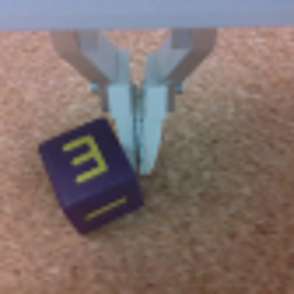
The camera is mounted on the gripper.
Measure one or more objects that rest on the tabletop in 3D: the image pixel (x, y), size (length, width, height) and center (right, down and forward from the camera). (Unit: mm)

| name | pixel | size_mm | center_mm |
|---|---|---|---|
| purple cube | [92, 180] | [32, 31, 44] | [-24, 16, 170] |

